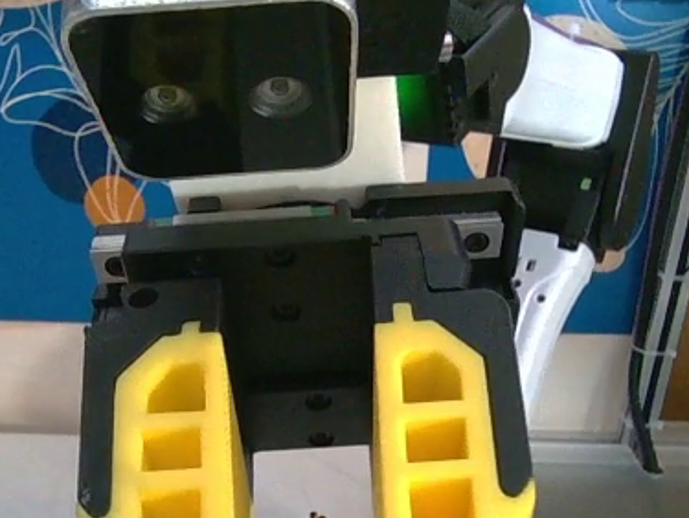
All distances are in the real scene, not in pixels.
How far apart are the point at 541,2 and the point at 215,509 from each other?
0.645 m

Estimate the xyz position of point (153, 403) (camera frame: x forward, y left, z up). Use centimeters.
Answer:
(13.1, 3.6, -2.7)

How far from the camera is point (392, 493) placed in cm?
11.5

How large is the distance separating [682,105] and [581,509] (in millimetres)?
389

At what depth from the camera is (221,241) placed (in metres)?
0.151

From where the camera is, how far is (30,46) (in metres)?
0.678

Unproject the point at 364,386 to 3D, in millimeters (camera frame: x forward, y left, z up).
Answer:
(171, -5, -31)

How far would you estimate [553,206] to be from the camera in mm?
472

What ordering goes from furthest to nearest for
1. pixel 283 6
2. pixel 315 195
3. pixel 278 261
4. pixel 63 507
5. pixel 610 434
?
pixel 610 434 → pixel 63 507 → pixel 315 195 → pixel 278 261 → pixel 283 6

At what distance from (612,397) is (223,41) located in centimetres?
77.7

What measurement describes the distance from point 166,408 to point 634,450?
2.473 ft

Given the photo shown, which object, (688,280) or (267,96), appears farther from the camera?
(688,280)

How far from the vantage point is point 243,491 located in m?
0.139

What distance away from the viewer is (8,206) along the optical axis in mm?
730

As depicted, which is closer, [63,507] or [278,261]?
[278,261]

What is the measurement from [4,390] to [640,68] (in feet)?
2.353

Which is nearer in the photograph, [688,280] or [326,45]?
[326,45]

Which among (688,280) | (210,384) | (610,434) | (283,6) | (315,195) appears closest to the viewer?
(283,6)

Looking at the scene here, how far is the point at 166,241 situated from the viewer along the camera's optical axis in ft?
0.500

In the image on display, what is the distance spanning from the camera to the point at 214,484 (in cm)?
11.8

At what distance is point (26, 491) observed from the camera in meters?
0.691

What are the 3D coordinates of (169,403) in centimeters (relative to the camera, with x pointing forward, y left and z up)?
(13.4, 3.3, -2.7)
